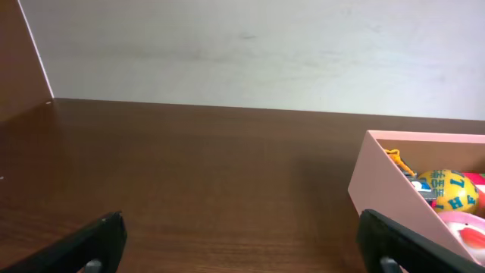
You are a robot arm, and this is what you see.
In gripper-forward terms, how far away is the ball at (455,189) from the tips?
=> Around 6.2 in to go.
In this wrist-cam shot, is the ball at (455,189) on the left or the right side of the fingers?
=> Right, I think.
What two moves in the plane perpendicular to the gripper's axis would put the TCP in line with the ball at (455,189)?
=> You'd move 9.8 in right and 4.3 in down.
